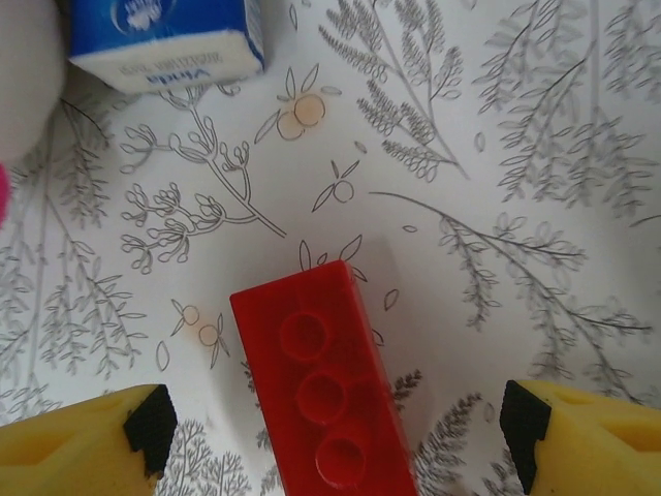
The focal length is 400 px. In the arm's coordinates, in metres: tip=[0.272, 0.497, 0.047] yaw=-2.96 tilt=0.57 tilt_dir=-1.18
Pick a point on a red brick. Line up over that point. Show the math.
Red brick: at (319, 382)
Spot straight below the gripper: (342, 393)
Error right in the image ≈ -0.006 m
Error up in the image ≈ 0.002 m
Image right, in the arm's axes = (cos(yaw), sin(yaw)) = (cos(-2.96), sin(-2.96)) = (-0.984, -0.181)
Image up, in the arm's axes = (-sin(yaw), cos(yaw)) = (0.181, -0.984)
Move = error right * image right + error up * image up = -0.006 * (-0.984, -0.181) + 0.002 * (0.181, -0.984) = (0.006, -0.001) m
New position = tip + move = (0.272, 0.497) + (0.006, -0.001) = (0.278, 0.496) m
Distance to move = sqrt(0.006^2 + (-0.001)^2) = 0.006 m
Lined up before moving (within 0.02 m)? 0.006 < 0.02, so yes
